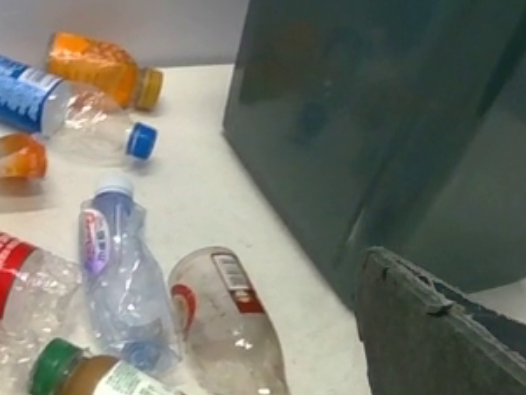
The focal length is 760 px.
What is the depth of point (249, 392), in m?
0.493
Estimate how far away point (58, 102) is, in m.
0.676
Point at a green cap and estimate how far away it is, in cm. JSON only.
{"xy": [53, 364], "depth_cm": 46.7}
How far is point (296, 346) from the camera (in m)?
0.572
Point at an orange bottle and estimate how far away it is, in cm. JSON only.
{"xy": [89, 60], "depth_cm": 72.2}
